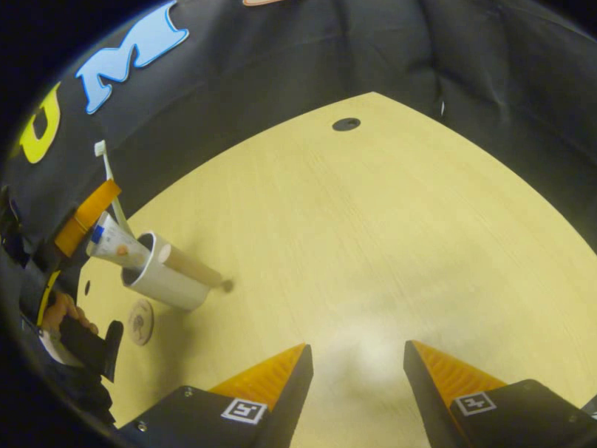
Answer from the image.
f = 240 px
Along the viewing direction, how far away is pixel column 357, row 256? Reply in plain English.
The distance between the lens and pixel column 357, row 256 is 9.4 inches.
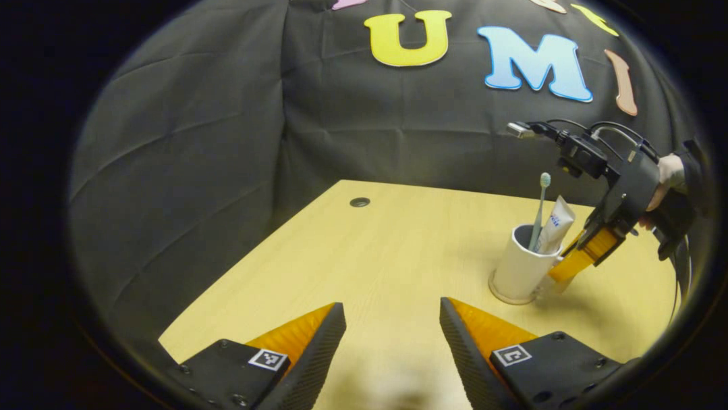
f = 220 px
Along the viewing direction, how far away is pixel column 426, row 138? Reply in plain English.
The distance between the lens and pixel column 426, row 138 is 27.2 inches.
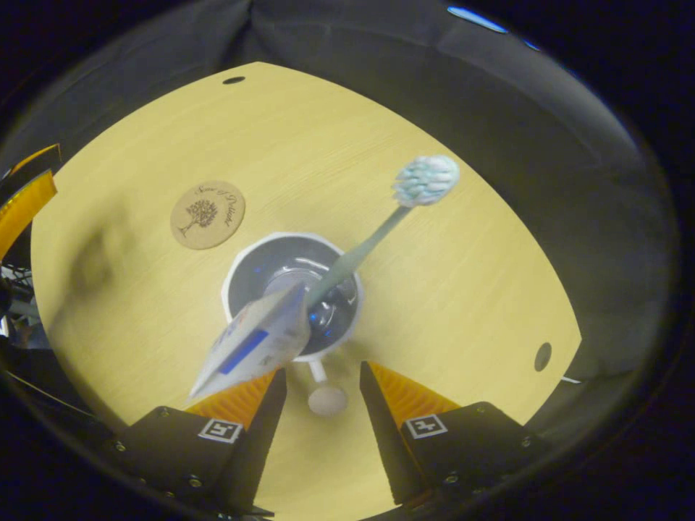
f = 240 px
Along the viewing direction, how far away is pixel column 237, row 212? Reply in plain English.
The distance between the lens and pixel column 237, row 212 is 10.0 inches.
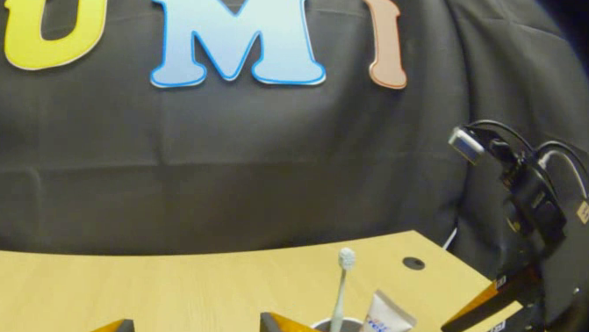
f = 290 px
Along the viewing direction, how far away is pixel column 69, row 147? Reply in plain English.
The distance between the lens and pixel column 69, row 147 is 18.4 inches.
